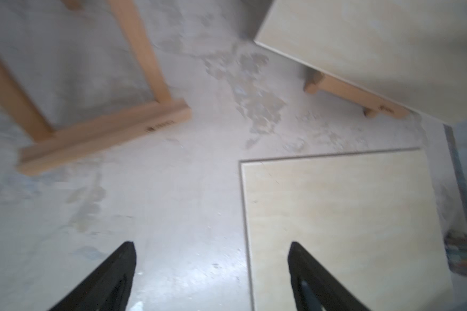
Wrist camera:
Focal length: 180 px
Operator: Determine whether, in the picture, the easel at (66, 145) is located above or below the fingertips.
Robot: Above.
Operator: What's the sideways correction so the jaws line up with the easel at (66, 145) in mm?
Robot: Left: 160 millimetres.
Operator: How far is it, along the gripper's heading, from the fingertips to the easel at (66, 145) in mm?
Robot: About 114 millimetres.
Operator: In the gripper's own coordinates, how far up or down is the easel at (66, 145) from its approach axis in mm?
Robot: Up: 5 millimetres.
